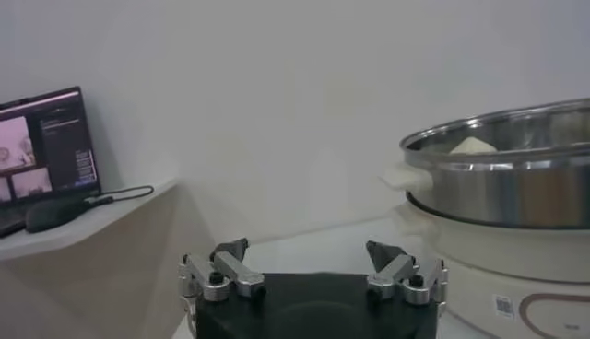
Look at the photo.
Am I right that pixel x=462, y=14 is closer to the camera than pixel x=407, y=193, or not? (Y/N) N
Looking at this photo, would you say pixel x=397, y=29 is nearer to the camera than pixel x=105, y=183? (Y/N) Y
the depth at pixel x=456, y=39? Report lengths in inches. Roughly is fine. 25 inches
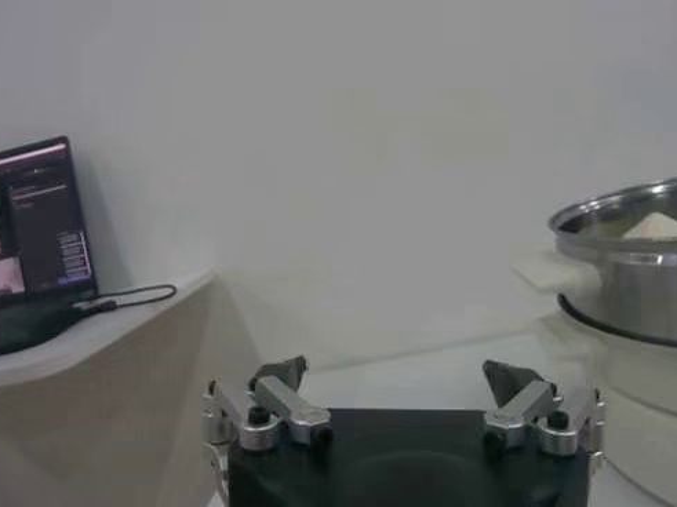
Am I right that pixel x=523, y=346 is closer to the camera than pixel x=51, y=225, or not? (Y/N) Y
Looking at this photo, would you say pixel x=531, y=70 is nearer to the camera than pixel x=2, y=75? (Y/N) Y
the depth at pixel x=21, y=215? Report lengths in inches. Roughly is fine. 30 inches
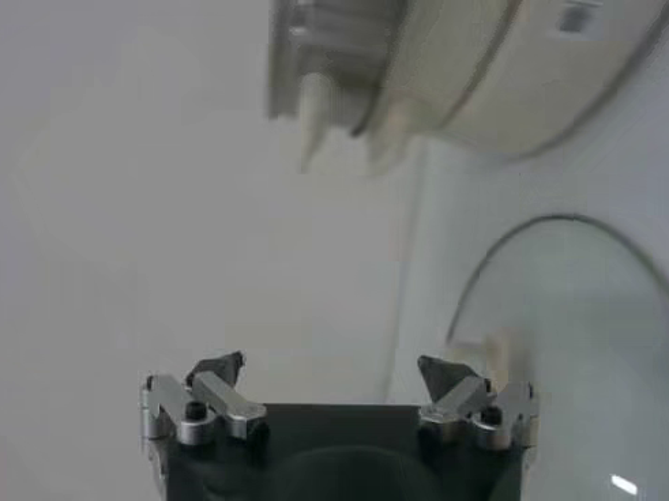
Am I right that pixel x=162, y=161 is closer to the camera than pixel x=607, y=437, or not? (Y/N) N
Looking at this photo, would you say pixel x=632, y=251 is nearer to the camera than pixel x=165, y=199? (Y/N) Y
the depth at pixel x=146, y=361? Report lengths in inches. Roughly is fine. 24 inches
